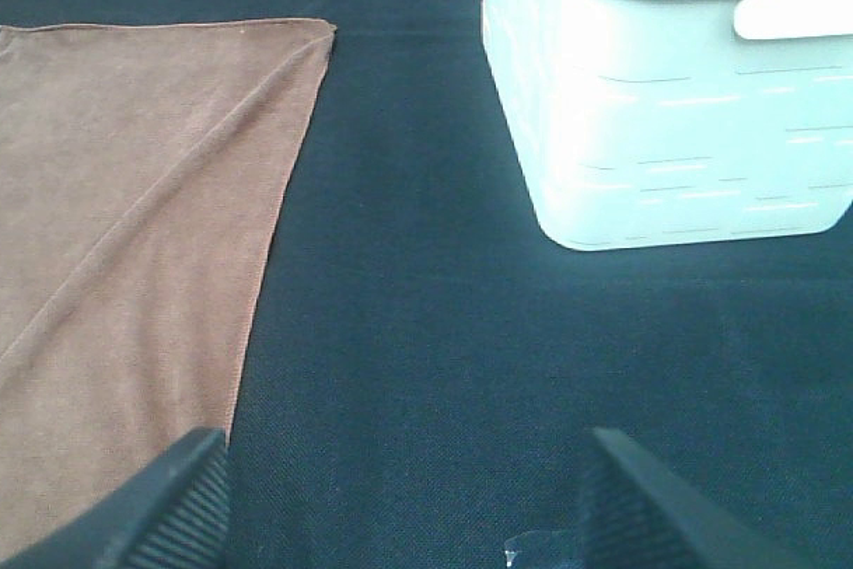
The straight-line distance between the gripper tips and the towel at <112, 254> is 427 mm.
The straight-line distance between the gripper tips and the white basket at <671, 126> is 315 mm.
